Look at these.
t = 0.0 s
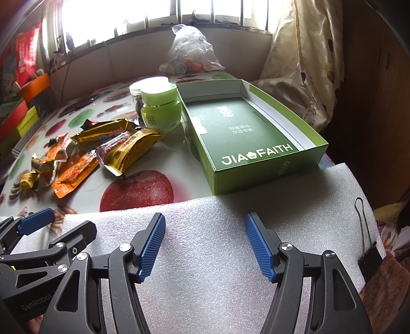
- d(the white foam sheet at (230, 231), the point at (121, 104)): 14.5 in
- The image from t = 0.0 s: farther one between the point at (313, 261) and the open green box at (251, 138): The open green box at (251, 138)
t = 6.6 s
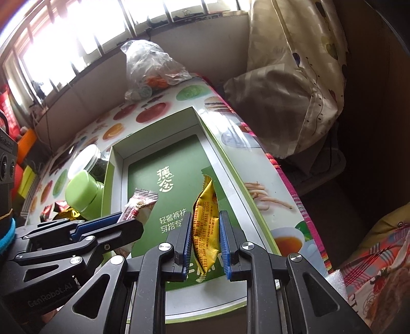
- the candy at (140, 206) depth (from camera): 5.1 in
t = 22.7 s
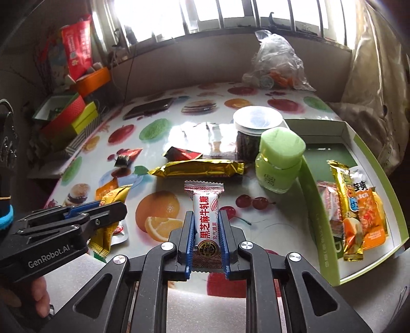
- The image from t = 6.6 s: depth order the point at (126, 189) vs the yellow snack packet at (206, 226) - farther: The point at (126, 189)
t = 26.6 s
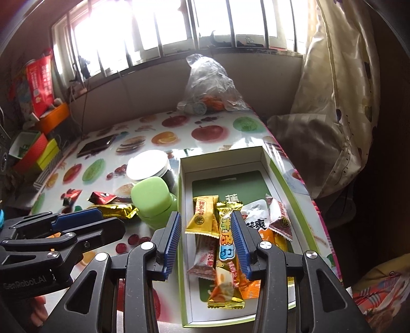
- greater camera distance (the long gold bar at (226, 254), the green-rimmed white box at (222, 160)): The green-rimmed white box
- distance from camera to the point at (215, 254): 6.4 in
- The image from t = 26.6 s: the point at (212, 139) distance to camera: 14.5 in
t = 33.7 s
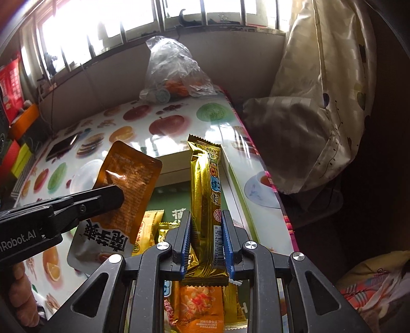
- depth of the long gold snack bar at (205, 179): 4.8 in
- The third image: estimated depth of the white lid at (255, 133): 7.3 in
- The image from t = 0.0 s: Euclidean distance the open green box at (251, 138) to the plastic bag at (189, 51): 17.4 in
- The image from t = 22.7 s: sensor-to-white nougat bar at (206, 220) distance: 4.3 in
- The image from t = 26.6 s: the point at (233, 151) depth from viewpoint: 10.4 in
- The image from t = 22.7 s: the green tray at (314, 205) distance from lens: 5.5 in
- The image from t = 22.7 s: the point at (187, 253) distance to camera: 2.9 in
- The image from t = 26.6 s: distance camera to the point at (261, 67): 19.3 in
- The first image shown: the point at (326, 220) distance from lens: 4.5 in
